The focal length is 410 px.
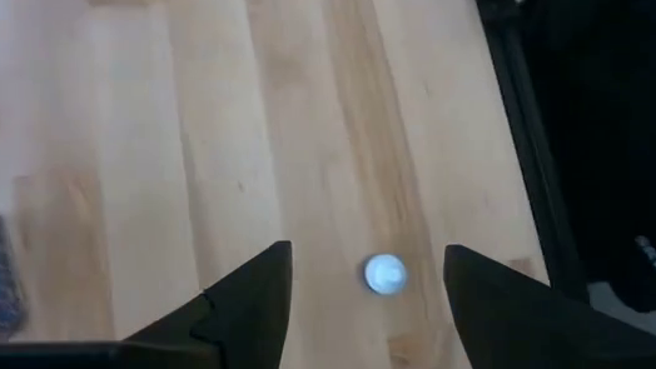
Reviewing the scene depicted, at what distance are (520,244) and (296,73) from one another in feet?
0.522

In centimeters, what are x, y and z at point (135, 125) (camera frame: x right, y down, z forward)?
(-10.4, -3.2, 22.0)

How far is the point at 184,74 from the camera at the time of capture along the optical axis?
0.227 metres

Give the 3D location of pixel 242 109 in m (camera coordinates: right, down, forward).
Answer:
(-0.048, -0.042, 0.226)

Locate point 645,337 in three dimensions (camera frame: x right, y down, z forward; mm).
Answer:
(48, 23, 60)

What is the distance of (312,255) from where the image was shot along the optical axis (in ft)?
0.704

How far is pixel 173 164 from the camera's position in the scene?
0.714ft

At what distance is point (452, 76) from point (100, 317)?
231 mm

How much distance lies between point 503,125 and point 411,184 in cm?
6.8

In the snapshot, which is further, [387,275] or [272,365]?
[387,275]

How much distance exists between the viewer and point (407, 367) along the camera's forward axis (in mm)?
208

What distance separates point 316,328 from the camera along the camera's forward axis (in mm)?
208

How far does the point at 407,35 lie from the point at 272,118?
9.6 cm

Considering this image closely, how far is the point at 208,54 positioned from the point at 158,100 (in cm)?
3.8

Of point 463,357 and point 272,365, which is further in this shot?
point 463,357

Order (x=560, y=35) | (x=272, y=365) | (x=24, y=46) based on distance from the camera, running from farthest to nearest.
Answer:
(x=560, y=35), (x=24, y=46), (x=272, y=365)

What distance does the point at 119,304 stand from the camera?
0.202 metres

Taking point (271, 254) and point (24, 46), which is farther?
point (24, 46)

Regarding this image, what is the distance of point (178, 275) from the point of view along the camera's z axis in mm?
207

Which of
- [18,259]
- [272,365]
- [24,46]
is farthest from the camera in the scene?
[24,46]

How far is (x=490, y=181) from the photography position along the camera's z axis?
0.753 ft

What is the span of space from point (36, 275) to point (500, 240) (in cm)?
24.3

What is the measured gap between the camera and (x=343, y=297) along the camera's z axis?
212mm
